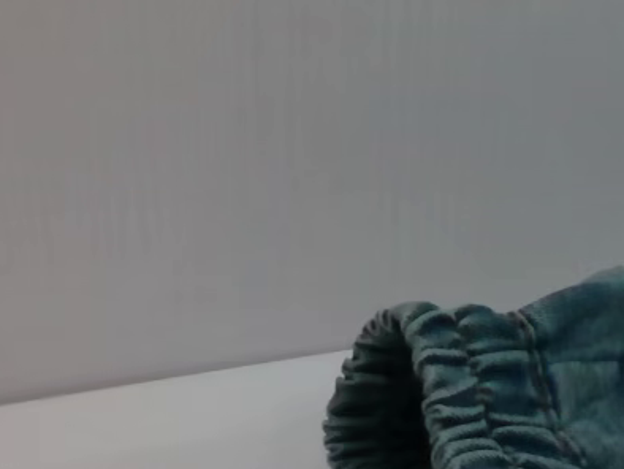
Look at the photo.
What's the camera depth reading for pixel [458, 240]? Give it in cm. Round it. about 37 cm
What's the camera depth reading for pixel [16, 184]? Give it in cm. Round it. about 31 cm
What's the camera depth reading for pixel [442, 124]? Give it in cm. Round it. about 35 cm
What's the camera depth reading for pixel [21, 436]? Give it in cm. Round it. about 33 cm
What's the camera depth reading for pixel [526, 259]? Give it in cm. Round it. about 39 cm
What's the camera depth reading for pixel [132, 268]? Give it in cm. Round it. about 34 cm
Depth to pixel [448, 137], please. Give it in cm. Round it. about 35 cm
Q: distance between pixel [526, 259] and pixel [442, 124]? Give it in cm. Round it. about 7 cm
